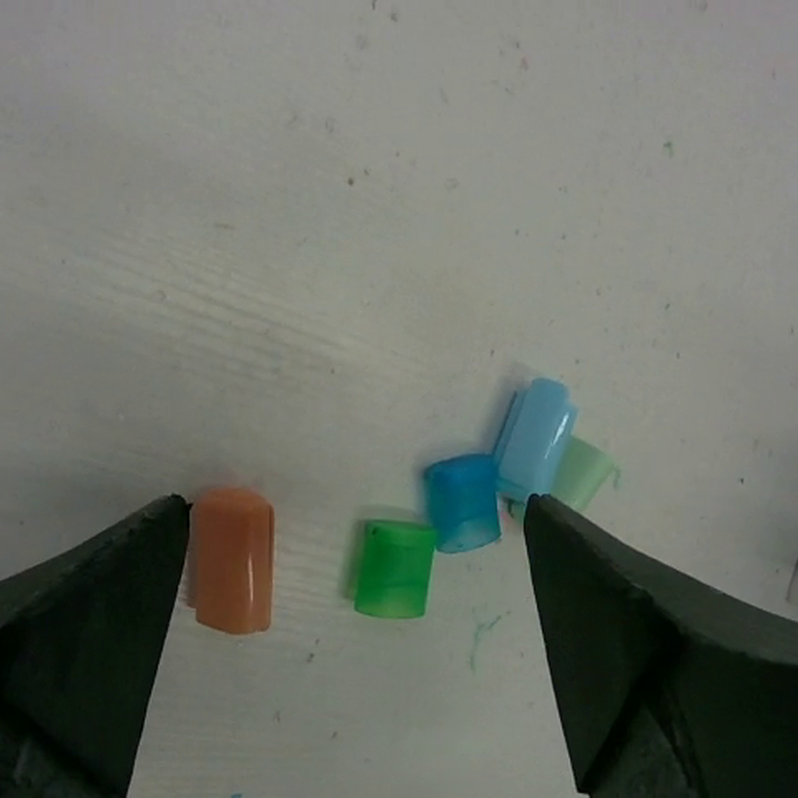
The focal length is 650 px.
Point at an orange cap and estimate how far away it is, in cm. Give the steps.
Position in the image: (230, 516)
Endpoints: (230, 632), (233, 489)
Size in the image = √((233 − 230)² + (632 − 489)²) = 143 px
True size ≈ 4.2 cm
Depth = focal length × true size / size in the image = 650 × 4.2 / 143 = 19.1 cm
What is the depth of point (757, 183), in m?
0.317
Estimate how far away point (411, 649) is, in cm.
23.9
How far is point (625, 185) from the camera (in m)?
0.273
